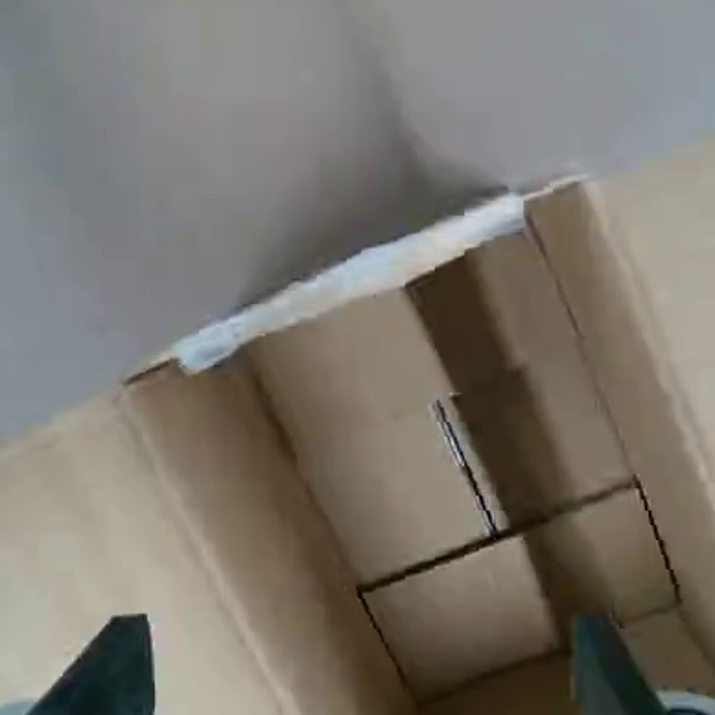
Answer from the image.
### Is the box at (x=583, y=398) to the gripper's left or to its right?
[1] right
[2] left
1

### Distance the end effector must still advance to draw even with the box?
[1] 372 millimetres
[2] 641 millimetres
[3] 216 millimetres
1

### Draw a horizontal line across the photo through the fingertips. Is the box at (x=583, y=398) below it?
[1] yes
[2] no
2

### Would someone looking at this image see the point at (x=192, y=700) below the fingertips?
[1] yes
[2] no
1

